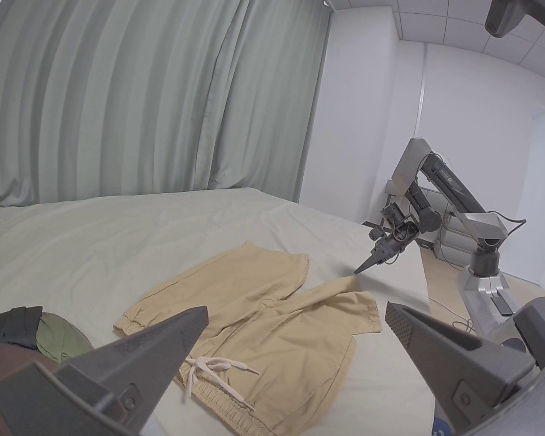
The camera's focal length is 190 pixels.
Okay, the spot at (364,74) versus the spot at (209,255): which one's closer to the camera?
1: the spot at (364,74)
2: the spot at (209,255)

2: the spot at (209,255)

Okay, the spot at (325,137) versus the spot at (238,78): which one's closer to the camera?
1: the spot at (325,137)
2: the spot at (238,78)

2: the spot at (238,78)

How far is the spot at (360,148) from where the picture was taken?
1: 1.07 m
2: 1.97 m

2: 1.97 m

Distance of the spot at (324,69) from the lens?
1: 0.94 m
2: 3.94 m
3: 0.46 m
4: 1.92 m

4: 1.92 m

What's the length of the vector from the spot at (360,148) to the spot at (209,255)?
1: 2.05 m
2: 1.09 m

1: 2.05 m

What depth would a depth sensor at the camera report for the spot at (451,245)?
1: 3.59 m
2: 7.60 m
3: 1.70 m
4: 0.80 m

3: 1.70 m

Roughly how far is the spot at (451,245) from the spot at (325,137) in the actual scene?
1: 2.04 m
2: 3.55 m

1: 2.04 m

